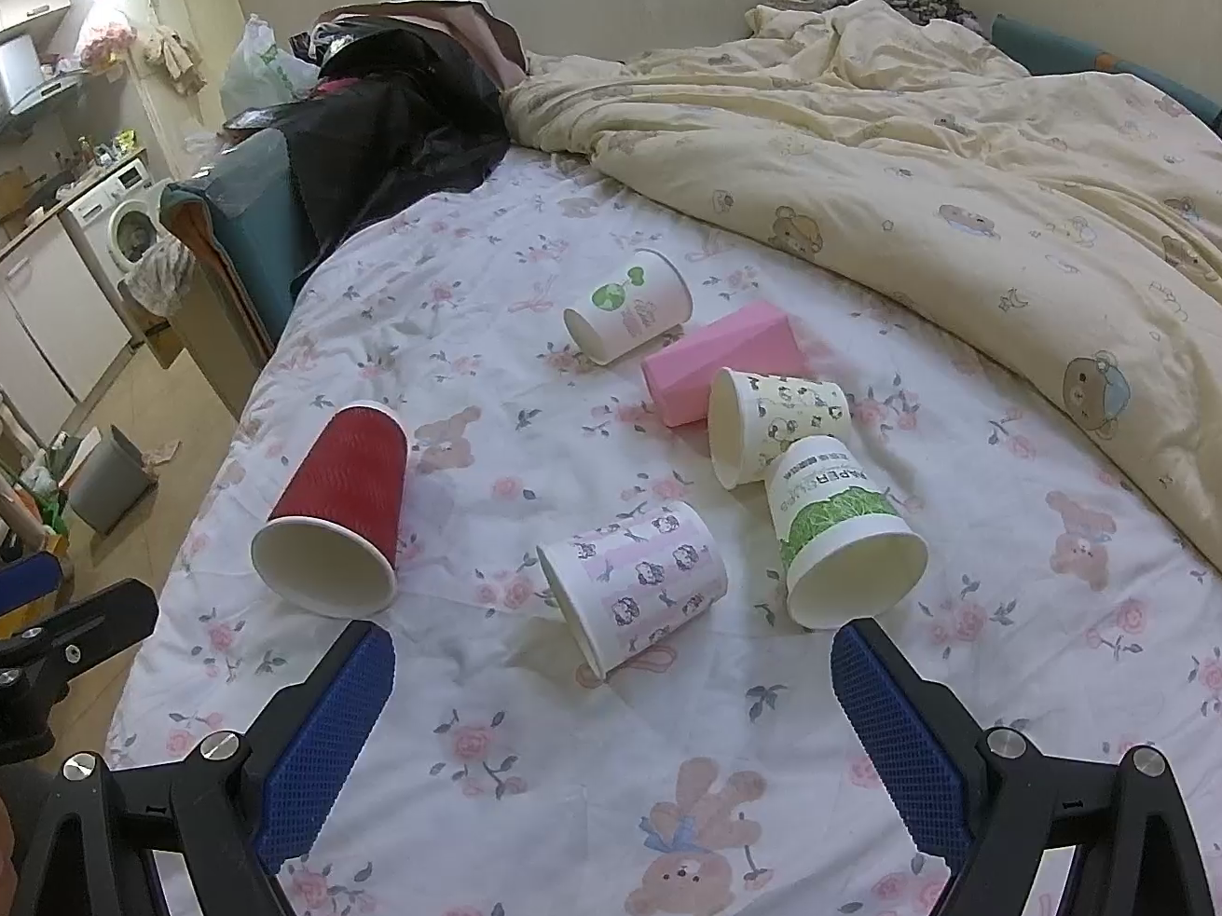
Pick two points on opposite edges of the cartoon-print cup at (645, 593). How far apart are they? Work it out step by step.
Actual size ≈ 5.6 cm
Edge pixels: (610, 523), (667, 635)
Size in pixels = √((667 − 610)² + (635 − 523)²) = 126 px
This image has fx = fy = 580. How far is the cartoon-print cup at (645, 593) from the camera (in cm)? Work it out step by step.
Depth = focal length × actual size ÷ size in pixels = 580 × 5.6 ÷ 126 = 25.8 cm
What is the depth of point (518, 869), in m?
0.204
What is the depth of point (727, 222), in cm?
51.5
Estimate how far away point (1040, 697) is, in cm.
20.3
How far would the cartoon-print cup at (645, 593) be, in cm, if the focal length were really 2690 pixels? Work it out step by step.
Depth = focal length × actual size ÷ size in pixels = 2690 × 5.6 ÷ 126 = 119.6 cm
